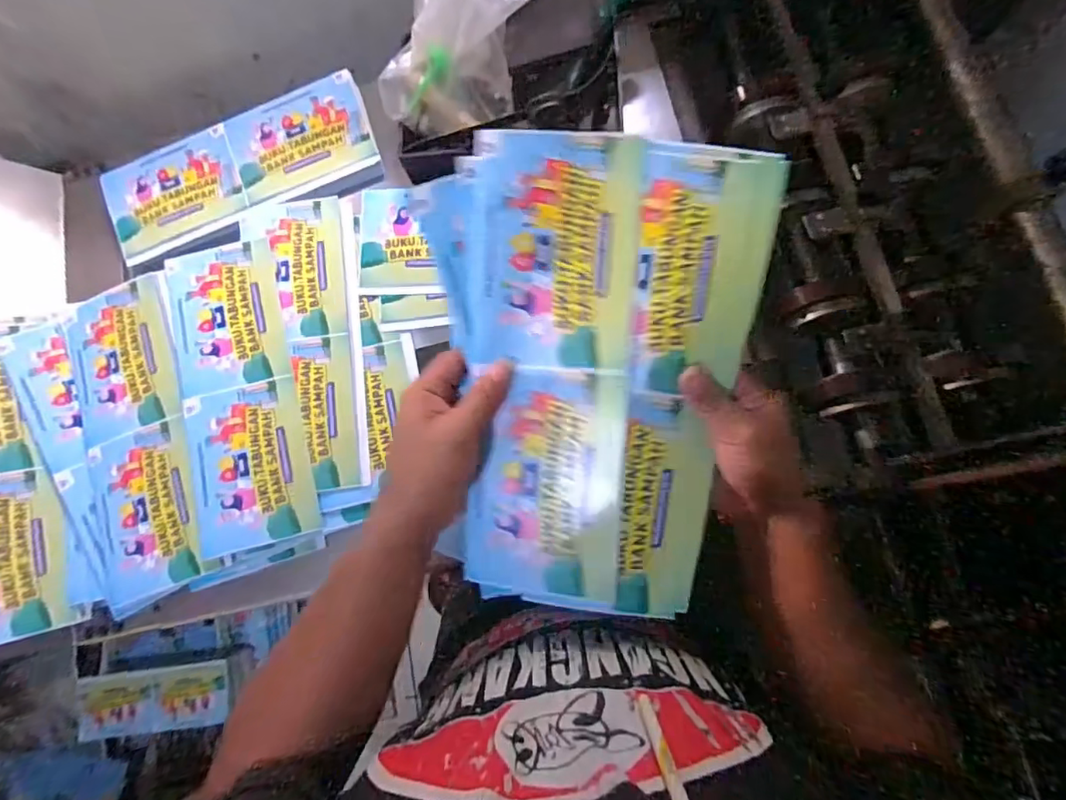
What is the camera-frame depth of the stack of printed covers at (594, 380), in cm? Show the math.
Opposite edges: (604, 131), (607, 614)
Real size parallel to the image plane ≈ 32.5 cm
Size in pixels = √((607 - 604)² + (614 - 131)²) = 483 px
Focal length ≈ 550 px
Depth = focal length × real size / size in pixels = 550 × 32.5 / 483 = 37.0 cm
